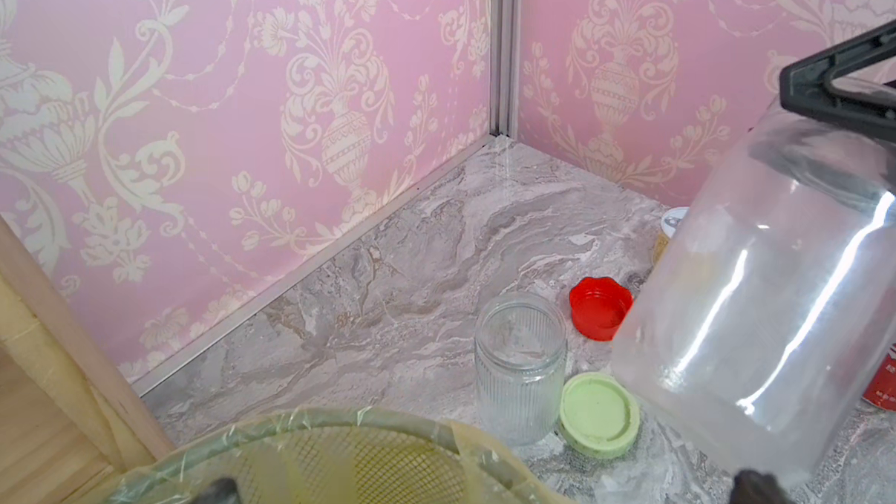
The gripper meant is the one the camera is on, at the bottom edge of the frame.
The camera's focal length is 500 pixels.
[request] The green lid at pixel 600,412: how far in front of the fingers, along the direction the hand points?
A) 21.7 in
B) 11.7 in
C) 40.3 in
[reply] B) 11.7 in
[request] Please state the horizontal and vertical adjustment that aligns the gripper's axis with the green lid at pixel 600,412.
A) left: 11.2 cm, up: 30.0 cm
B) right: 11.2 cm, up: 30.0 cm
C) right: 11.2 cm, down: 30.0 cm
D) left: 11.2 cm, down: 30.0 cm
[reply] C) right: 11.2 cm, down: 30.0 cm
